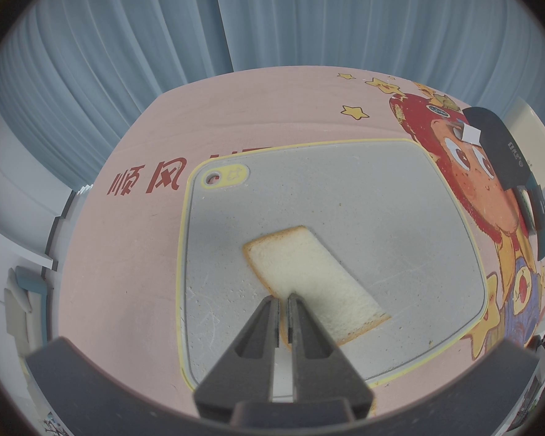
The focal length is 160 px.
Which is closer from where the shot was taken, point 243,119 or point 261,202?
point 261,202

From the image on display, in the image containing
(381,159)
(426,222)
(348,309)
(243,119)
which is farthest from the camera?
(243,119)

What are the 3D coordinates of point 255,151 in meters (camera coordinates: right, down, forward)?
(-0.017, -0.065, 0.151)

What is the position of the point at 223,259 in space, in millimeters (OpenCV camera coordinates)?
(-34, 29, 109)

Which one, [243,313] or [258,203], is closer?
[243,313]

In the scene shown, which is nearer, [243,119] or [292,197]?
[292,197]

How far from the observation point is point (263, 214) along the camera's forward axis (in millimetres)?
120

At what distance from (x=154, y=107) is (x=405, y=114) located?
0.492 metres

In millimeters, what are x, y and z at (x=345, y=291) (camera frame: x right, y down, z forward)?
(42, 43, 84)

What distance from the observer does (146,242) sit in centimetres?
12.5

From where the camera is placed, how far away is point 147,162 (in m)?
0.177

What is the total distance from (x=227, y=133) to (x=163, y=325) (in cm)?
20.0

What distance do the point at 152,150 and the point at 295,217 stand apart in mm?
221

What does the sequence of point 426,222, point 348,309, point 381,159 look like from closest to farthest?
point 348,309
point 426,222
point 381,159

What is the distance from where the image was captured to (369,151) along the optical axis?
0.450ft

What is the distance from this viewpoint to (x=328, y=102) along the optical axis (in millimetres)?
187

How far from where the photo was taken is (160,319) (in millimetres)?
95

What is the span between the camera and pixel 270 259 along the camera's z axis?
97 mm

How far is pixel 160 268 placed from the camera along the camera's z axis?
113mm

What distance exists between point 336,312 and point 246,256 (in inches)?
2.61

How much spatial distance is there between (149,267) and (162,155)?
5.57 inches

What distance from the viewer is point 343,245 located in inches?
4.02

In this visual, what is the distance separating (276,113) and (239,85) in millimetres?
145
